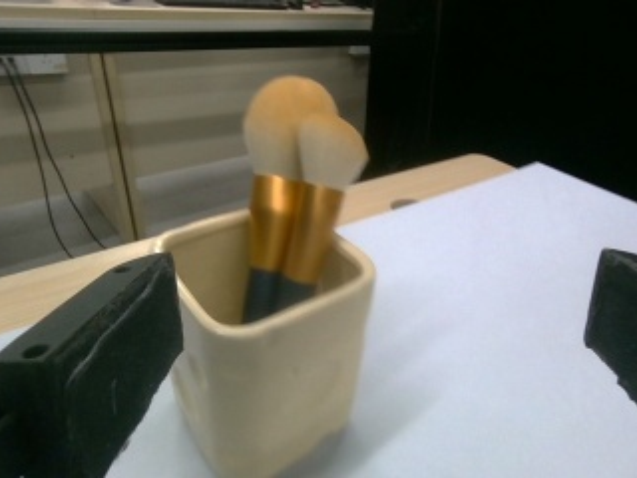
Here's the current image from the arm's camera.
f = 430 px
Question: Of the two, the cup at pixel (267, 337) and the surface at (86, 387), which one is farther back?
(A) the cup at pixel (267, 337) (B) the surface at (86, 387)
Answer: A

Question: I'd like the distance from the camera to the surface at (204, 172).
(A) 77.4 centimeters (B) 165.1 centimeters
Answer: B

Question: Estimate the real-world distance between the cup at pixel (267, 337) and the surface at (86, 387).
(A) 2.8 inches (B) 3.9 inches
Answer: B

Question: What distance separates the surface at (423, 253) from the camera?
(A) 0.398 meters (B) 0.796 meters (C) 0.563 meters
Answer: A

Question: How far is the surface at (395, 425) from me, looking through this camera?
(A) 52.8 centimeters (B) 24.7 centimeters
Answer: B

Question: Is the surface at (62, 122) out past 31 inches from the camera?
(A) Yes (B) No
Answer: A

